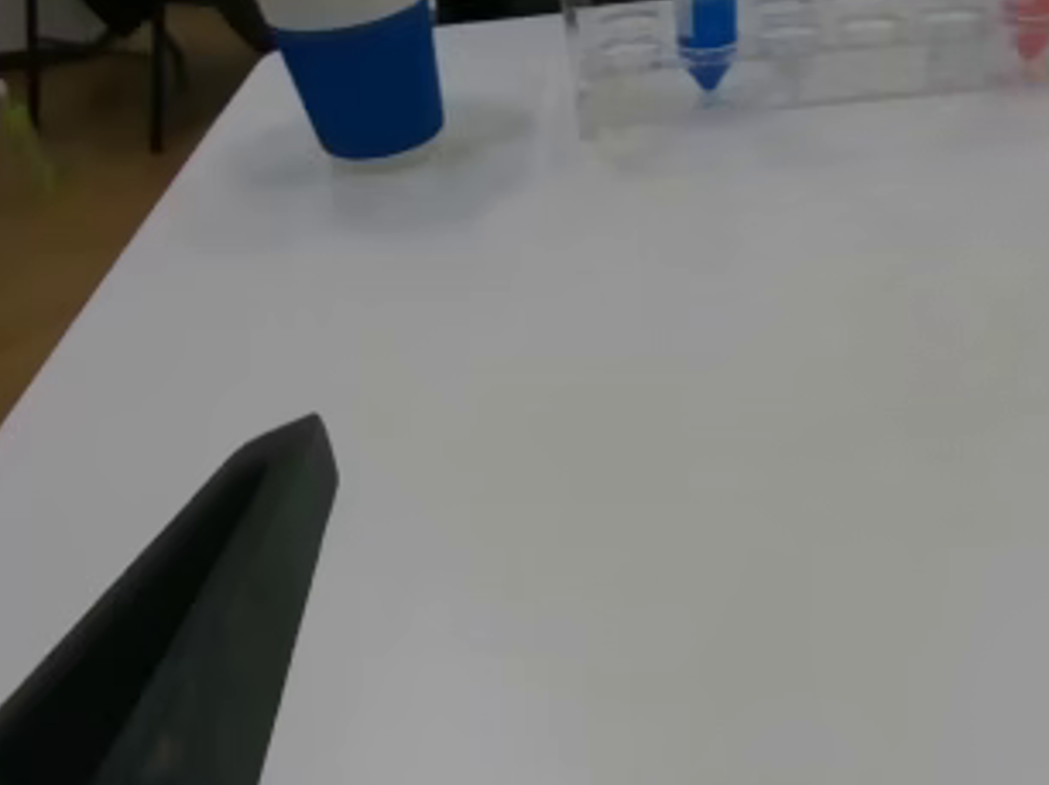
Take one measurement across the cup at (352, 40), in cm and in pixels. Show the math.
Real size ~ 6.6 cm
Endpoints: (278, 49), (435, 31)
Apparent size = sqrt((435 - 278)**2 + (49 - 31)**2) = 158 px
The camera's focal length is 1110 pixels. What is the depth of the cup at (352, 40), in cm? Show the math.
Depth = focal length * real size / apparent size = 1110 * 6.6 / 158 = 46.4 cm
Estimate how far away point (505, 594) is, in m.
0.307
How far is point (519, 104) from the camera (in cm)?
54.5
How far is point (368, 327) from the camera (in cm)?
41.1
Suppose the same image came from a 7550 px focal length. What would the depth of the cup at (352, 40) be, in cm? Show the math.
Depth = focal length * real size / apparent size = 7550 * 6.6 / 158 = 315.4 cm
